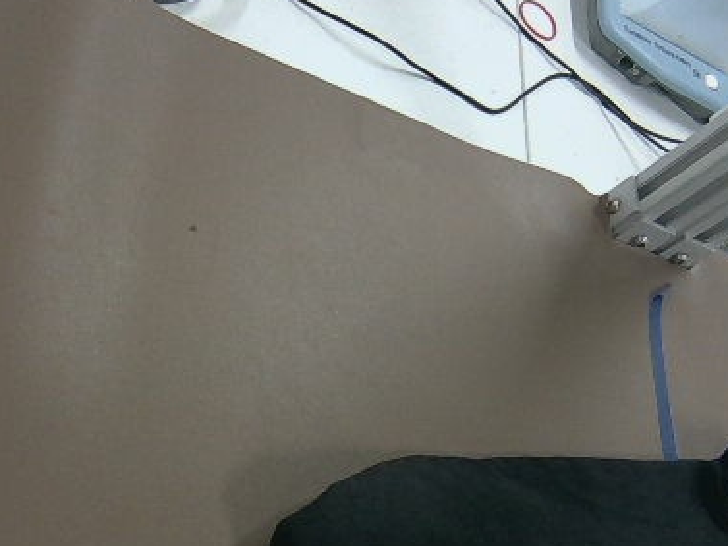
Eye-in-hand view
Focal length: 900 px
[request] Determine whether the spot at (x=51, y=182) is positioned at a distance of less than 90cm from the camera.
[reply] yes
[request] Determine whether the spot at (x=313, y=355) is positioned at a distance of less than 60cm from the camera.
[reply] yes
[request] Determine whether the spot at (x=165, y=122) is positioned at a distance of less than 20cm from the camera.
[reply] no
